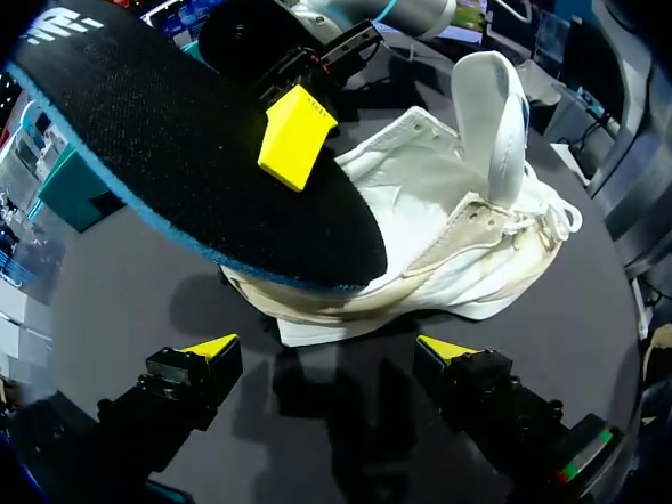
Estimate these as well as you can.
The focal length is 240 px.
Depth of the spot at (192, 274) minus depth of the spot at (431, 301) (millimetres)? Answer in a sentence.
It's 88 millimeters farther away.

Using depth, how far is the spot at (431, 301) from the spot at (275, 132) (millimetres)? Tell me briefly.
Just about 111 millimeters.

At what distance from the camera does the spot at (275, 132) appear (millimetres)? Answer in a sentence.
The spot at (275, 132) sits about 79 millimeters away.

